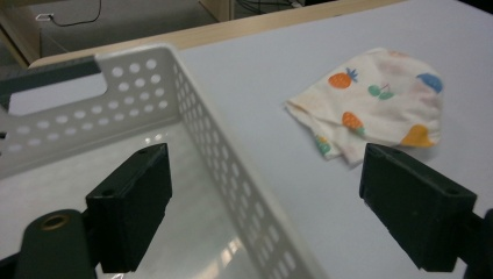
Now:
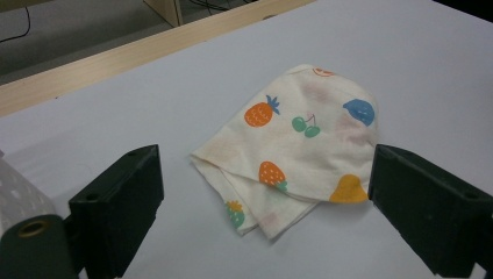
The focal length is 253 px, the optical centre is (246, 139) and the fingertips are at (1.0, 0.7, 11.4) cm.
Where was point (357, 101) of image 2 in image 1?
[428, 75]
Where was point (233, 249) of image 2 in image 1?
[320, 168]
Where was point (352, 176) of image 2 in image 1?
[422, 126]
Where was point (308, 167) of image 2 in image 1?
[383, 120]
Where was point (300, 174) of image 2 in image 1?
[376, 124]
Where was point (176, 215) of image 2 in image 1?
[276, 139]
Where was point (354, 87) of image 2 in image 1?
[424, 66]
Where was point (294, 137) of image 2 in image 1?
[370, 99]
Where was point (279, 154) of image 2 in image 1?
[357, 109]
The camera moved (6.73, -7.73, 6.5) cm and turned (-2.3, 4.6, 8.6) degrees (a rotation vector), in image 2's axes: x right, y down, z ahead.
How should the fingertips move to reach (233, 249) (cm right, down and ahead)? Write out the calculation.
Match in image 1: (320, 168)
Lens distortion: small
Corrected for the turn = (320, 168) rotated by (2.3, -4.6, -8.6) degrees = (301, 148)
Parallax in y = 148 - 249 = -101 px
Pixels from centre = 148 - 139 = 9 px
Depth = (focal length × move down - pixels from centre × move ahead) / parallax = (253 × (-7.73) - 9 × 6.5) / (-101) = (-1955.69 - 58.5) / (-101) = -2014.19 / (-101) = 19.9 cm
Right of the camera = (x - centre x) × depth / focal length = (233 - 246) × 19.9 / 253 = -1.0 cm
Down from the camera = (y - centre y) × depth / focal length = (249 - 139) × 19.9 / 253 = 8.7 cm
From the fingertips = (right, down, depth) - fingertips = (-1.0, 8.7, 19.9) - (1.0, 0.7, 11.4) = (-2.0, 8.0, 8.5) cm
Between the fingers? no
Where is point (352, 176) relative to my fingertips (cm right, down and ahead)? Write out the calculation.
Match in image 1: (422, 126)
Lens distortion: small
Corrected for the turn = (422, 126) rotated by (2.3, -4.6, -8.6) degrees = (390, 93)
Parallax in y = 93 - 176 = -83 px
Pixels from centre = 93 - 139 = -46 px
Depth = (focal length × move down - pixels from centre × move ahead) / parallax = (253 × (-7.73) - (-46) × 6.5) / (-83) = (-1955.69 - (-299)) / (-83) = -1656.69 / (-83) = 20.0 cm
Right of the camera = (x - centre x) × depth / focal length = (352 - 246) × 20.0 / 253 = 8.4 cm
Down from the camera = (y - centre y) × depth / focal length = (176 - 139) × 20.0 / 253 = 2.9 cm
From the fingertips = (right, down, depth) - fingertips = (8.4, 2.9, 20.0) - (1.0, 0.7, 11.4) = (7.4, 2.2, 8.6) cm
Between the fingers? no
